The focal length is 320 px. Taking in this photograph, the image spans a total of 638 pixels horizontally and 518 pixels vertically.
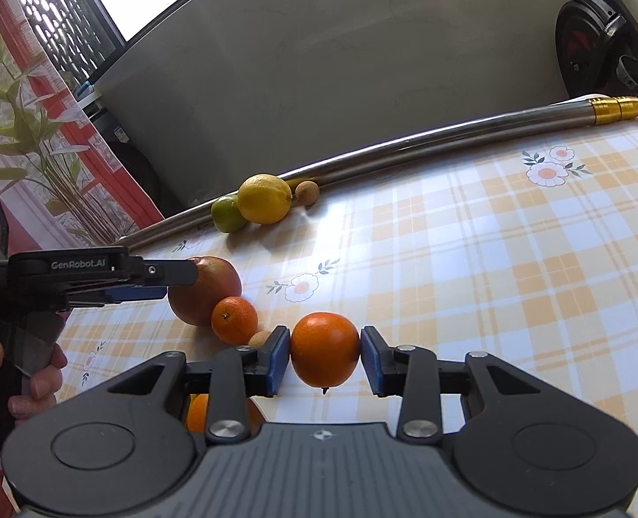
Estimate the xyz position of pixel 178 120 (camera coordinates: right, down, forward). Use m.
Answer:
(-0.691, -0.676, 1.405)

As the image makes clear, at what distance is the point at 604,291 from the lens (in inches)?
5.79

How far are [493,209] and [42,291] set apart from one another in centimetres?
33.9

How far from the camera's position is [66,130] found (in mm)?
731

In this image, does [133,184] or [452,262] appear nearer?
[452,262]

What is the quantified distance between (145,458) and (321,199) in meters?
0.33

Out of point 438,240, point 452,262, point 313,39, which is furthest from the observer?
point 313,39

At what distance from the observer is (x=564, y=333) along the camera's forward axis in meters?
0.15

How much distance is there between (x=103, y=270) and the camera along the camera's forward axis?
0.523ft

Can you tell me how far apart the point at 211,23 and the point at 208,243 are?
118.4 centimetres

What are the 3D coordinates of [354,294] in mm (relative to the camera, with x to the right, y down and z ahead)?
(26, 27, 246)

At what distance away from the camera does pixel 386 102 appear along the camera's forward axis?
4.005 feet

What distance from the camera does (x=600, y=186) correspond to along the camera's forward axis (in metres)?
0.19

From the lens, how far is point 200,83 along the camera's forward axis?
1264 mm

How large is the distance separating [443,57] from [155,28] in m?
1.24

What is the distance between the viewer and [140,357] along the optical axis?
30.7 cm

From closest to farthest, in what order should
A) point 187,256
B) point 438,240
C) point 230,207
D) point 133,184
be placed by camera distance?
point 438,240
point 230,207
point 187,256
point 133,184

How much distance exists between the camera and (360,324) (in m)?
0.23

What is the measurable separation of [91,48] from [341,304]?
2.11 meters

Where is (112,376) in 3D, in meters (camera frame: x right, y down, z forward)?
(-0.237, 0.135, 0.306)

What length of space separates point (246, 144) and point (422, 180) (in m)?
1.33

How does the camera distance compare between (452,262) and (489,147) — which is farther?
(489,147)

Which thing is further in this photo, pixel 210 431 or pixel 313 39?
pixel 313 39
